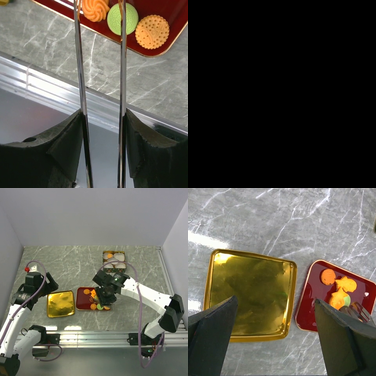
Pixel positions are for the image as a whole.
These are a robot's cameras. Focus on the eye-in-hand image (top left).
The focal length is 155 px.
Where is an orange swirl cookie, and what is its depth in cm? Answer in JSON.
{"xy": [95, 9], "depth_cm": 21.4}
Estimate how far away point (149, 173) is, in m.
0.061
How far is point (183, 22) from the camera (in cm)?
20.5
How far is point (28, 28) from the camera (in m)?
0.262
